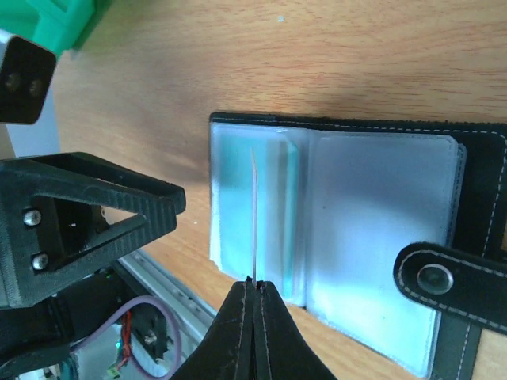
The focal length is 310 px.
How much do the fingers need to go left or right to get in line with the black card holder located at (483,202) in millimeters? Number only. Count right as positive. 76
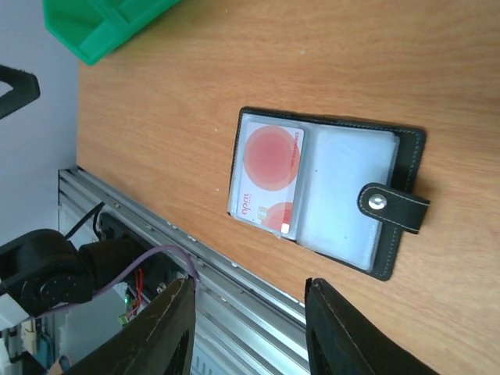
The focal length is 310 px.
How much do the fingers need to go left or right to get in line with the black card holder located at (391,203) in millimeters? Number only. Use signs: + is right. 83
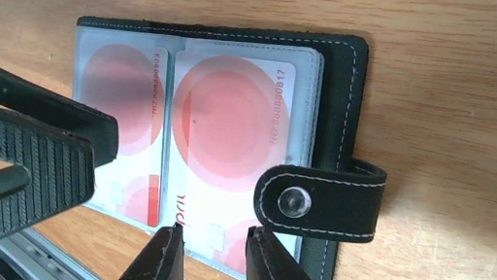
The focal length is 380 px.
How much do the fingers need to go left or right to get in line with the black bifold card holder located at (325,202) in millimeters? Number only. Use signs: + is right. 34
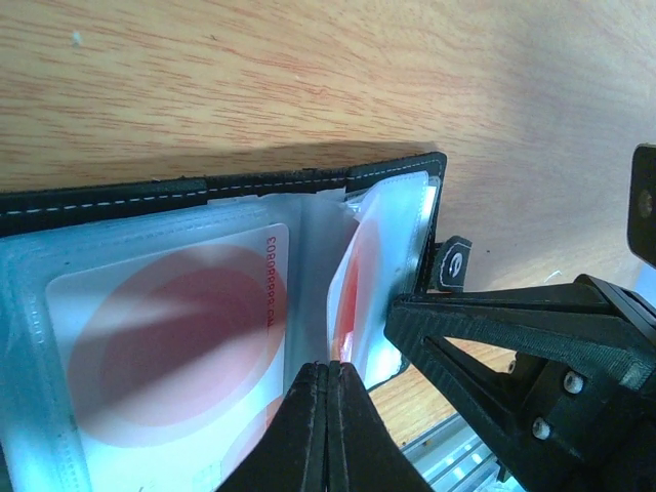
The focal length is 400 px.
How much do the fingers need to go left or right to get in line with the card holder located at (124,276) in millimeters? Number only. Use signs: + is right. -43
